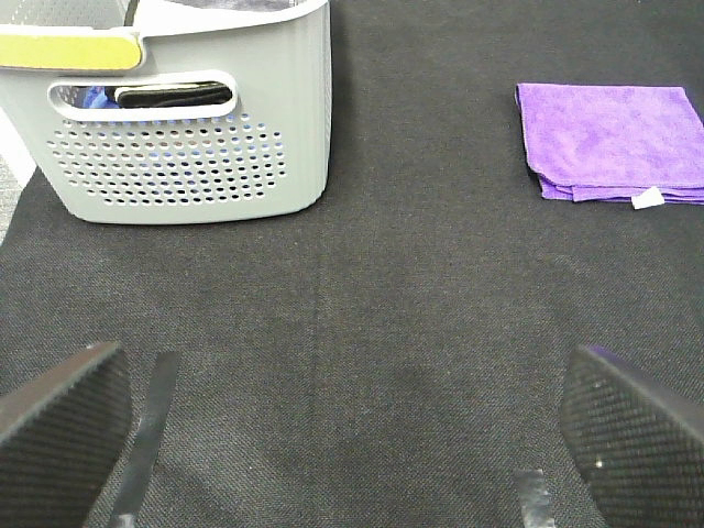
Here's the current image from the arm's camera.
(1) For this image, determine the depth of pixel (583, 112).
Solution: 51.7 cm
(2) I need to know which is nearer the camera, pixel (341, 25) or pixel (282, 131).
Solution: Pixel (282, 131)
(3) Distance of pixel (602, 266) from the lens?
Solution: 42.1 cm
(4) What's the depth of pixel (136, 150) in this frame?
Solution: 39.6 cm
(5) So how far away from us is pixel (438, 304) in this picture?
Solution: 40.6 cm
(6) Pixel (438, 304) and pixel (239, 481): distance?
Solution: 18.1 cm
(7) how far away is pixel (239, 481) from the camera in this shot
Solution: 33.2 cm
